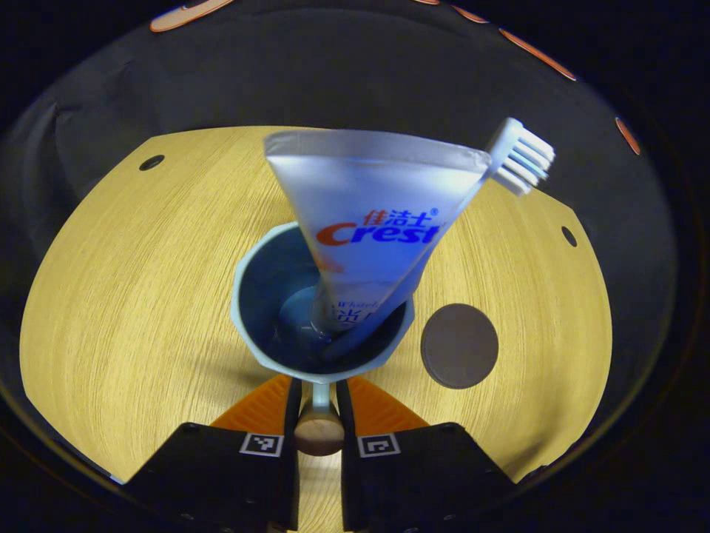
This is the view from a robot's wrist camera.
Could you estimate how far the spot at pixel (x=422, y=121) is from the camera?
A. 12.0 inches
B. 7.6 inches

A.

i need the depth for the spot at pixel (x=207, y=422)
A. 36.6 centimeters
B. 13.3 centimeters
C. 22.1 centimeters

B.

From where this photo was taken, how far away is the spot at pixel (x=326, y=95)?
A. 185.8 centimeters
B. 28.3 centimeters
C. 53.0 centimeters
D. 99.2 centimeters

B.

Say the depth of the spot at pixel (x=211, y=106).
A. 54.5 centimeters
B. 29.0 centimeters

B.

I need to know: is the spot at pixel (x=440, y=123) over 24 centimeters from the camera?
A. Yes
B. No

A.

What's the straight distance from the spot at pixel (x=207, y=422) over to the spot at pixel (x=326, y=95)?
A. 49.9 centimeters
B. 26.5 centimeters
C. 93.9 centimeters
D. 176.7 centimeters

A.

